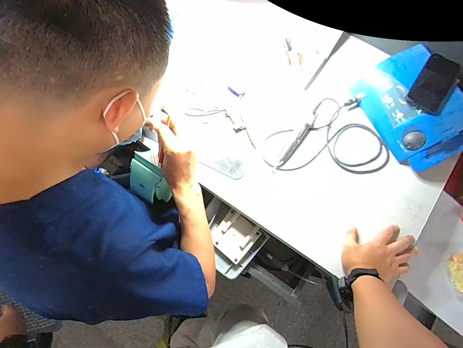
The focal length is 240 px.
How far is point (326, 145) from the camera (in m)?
0.57
